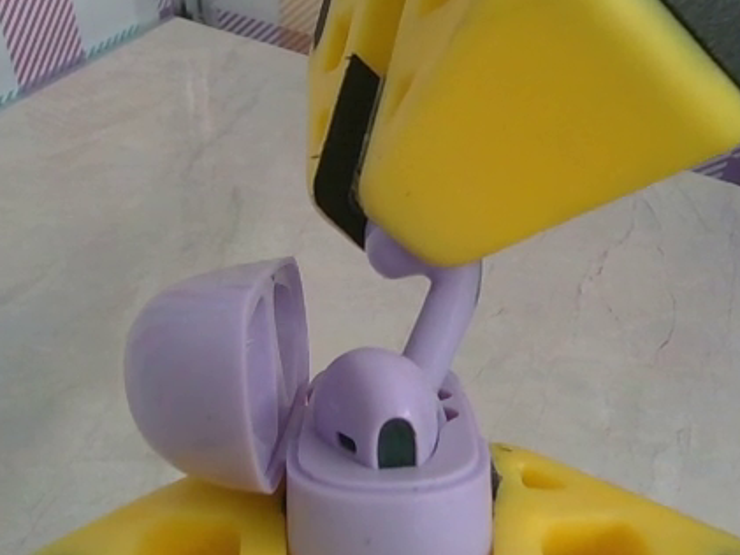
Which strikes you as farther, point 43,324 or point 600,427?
point 43,324

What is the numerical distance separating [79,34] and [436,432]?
0.770 metres

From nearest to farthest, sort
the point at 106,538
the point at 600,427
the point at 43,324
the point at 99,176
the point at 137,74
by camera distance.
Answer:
the point at 106,538, the point at 600,427, the point at 43,324, the point at 99,176, the point at 137,74

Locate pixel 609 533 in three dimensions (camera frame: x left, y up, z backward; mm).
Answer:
(-23, -25, -68)

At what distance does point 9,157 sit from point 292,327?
1.877 ft

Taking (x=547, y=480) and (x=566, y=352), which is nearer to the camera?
(x=547, y=480)

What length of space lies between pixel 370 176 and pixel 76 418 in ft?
1.218

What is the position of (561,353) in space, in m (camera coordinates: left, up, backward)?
(-0.126, -0.050, -0.456)

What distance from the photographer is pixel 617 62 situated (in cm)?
6.3

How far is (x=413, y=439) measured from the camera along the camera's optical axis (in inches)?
2.49

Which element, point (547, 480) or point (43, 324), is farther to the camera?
point (43, 324)

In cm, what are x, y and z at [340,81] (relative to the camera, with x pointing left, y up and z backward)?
(0.4, 2.7, -9.4)

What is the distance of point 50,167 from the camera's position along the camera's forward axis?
562mm

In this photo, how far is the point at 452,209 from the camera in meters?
0.077

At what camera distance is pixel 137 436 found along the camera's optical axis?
0.392 meters

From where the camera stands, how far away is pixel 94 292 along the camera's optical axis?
0.467m

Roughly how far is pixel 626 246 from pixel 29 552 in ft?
1.460

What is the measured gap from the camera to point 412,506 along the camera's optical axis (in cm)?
6.0

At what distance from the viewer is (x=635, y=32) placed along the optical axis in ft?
0.201

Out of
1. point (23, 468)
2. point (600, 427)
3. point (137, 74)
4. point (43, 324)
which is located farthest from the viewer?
point (137, 74)

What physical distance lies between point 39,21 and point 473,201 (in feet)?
2.365

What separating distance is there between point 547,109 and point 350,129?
3.4 centimetres

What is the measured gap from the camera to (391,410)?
6.3 centimetres
